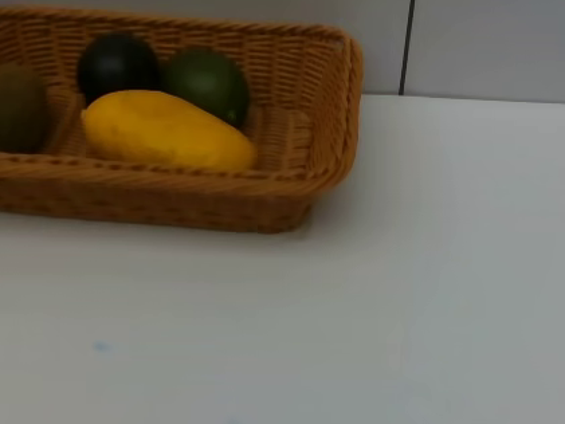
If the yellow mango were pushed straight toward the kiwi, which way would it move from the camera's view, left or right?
left
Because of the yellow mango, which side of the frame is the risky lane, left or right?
left
